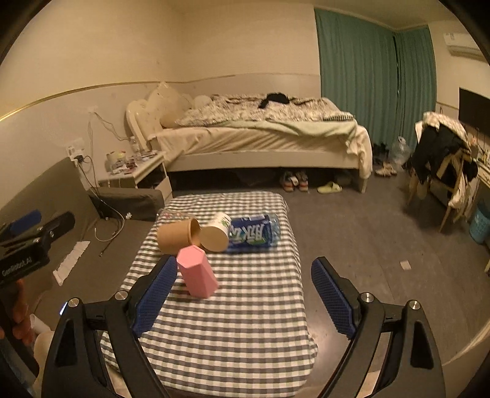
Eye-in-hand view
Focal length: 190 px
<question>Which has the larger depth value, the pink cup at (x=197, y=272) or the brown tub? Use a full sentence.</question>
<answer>Checking the pink cup at (x=197, y=272) against the brown tub, the farther from the camera turns out to be the brown tub.</answer>
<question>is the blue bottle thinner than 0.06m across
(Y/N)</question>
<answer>N</answer>
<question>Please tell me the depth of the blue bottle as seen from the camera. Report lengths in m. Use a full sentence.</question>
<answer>The camera sees the blue bottle at a depth of 0.412m.</answer>
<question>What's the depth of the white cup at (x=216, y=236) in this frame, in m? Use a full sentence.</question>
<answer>From the lens, the white cup at (x=216, y=236) is about 0.418m away.</answer>
